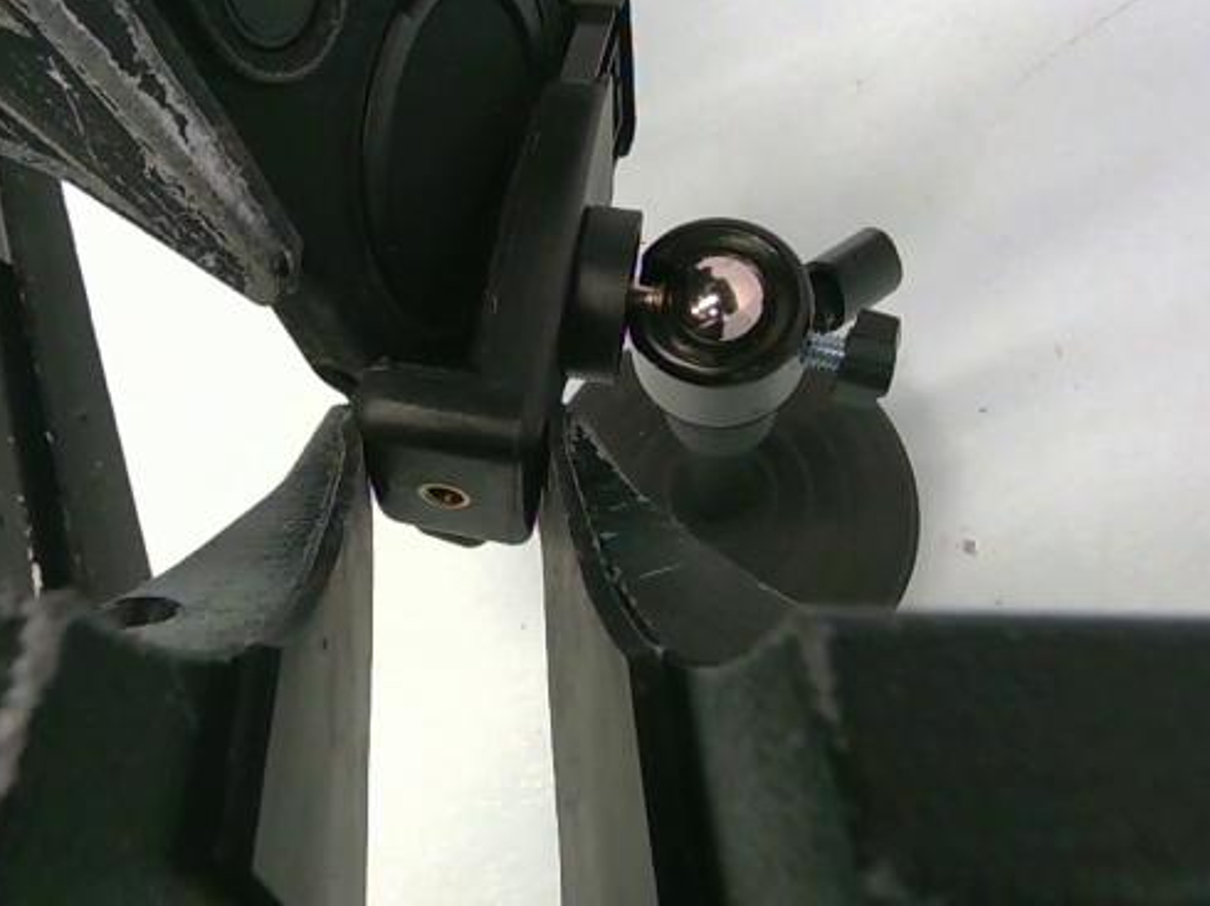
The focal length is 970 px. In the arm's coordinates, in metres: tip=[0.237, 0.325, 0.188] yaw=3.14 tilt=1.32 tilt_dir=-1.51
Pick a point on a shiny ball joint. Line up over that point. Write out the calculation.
Shiny ball joint: pixel (714, 302)
Going straight down, the gripper lands at: (464, 430)
Error right in the picture ≈ 0.039 m
Error up in the picture ≈ 0.015 m
Picture right, in the arm's axes = (cos(yaw), sin(yaw)) = (cos(3.14), sin(3.14)) = (-1.000, 0.002)
Picture up, in the arm's axes = (-sin(yaw), cos(yaw)) = (-0.002, -1.000)
Move = error right × picture right + error up × picture up = 0.039 × (-1.000, 0.002) + 0.015 × (-0.002, -1.000) = (-0.039, -0.015) m
Goal = tip + move = (0.237, 0.325) + (-0.039, -0.015) = (0.198, 0.310) m
Length of the move = √((-0.039)² + (-0.015)²) = 0.042 m
Lined up to begin with (within 0.02 m)? 0.042 ≥ 0.02, so no
